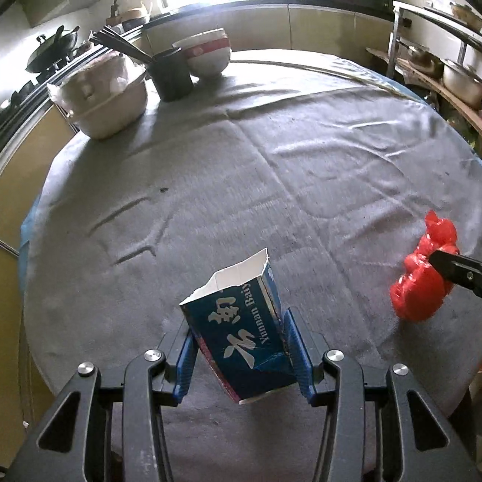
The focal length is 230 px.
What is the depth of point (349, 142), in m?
0.251
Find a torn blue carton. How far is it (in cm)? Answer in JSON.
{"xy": [241, 326], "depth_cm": 10.3}
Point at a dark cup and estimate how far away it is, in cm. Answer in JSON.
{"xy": [171, 78], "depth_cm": 32.5}
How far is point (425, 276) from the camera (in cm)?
12.1
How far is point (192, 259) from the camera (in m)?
0.212
